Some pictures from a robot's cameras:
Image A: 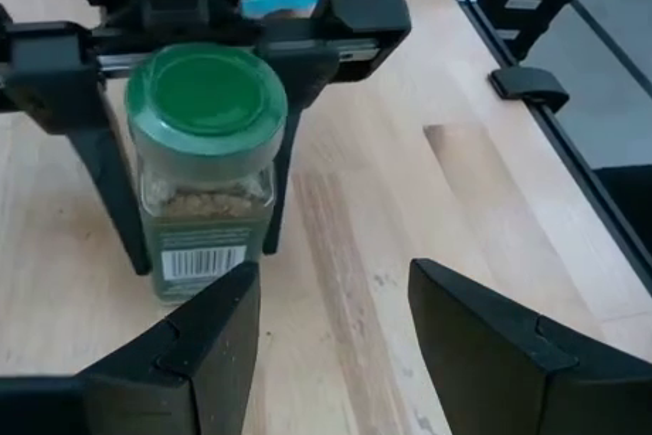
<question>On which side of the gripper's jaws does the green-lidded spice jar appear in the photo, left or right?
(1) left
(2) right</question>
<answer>1</answer>
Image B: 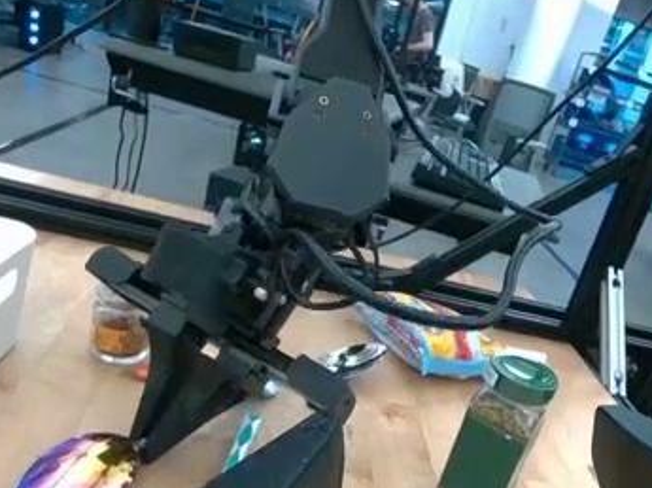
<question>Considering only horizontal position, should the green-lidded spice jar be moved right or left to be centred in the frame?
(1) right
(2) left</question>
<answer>2</answer>
